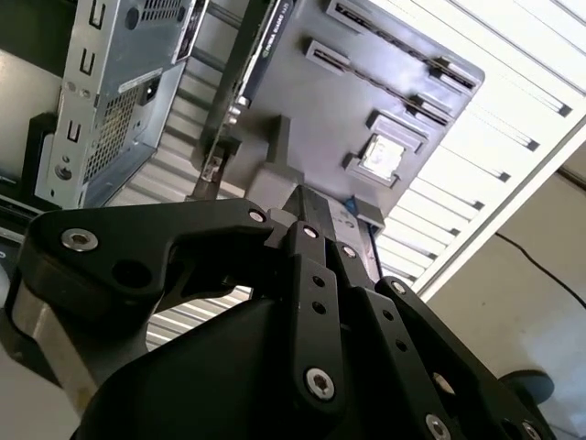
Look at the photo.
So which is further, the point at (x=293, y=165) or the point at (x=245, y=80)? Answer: the point at (x=293, y=165)
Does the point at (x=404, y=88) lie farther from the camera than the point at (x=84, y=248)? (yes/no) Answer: yes
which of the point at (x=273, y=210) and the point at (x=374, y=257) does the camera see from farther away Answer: the point at (x=374, y=257)
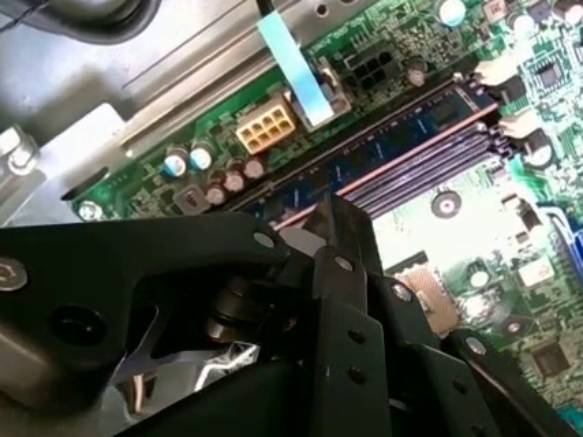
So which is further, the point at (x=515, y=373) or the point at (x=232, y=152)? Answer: the point at (x=232, y=152)
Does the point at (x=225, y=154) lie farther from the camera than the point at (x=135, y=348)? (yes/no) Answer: yes
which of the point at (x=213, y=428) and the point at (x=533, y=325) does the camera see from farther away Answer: the point at (x=533, y=325)
